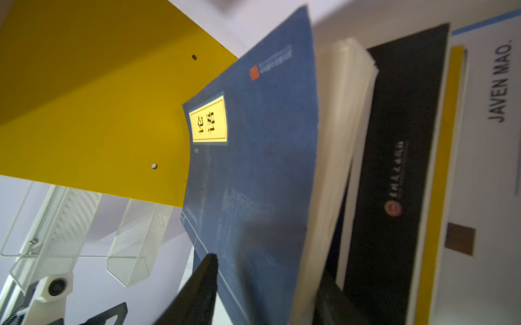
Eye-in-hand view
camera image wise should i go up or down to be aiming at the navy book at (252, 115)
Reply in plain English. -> To face the navy book at (252, 115) head-on, the arm should shift in its camera frame up.
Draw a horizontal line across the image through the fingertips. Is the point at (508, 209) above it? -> Yes.
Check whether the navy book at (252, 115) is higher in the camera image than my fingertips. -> Yes.
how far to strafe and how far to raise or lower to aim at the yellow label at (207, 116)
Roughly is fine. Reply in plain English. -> The alignment correction needed for the yellow label at (207, 116) in the tool frame is 4 cm to the left and 5 cm up.
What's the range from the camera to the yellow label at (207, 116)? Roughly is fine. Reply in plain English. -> The distance from the camera to the yellow label at (207, 116) comes out to 16 cm.
